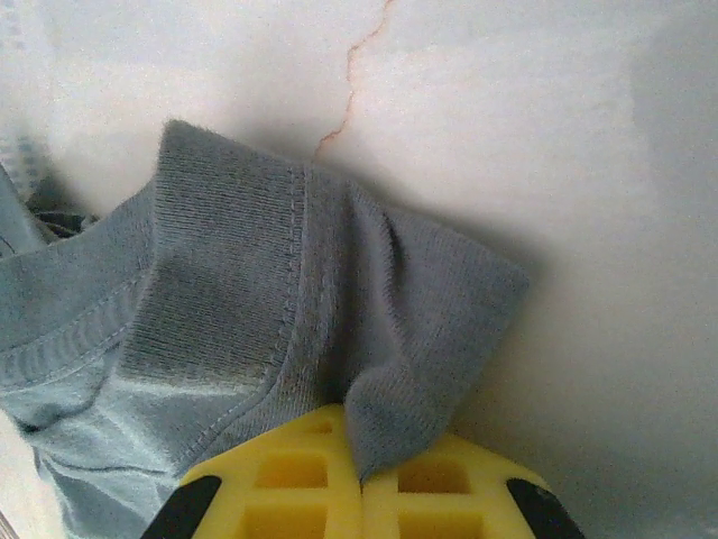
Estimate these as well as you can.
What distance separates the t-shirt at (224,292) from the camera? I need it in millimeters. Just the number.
77
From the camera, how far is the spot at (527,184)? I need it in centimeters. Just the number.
6.6
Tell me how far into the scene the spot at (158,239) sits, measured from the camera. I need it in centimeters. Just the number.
7.6
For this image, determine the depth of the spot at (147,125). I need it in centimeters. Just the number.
12.2
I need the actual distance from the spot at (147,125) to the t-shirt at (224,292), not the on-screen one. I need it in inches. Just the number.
2.9
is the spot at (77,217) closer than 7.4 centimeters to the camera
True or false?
False.
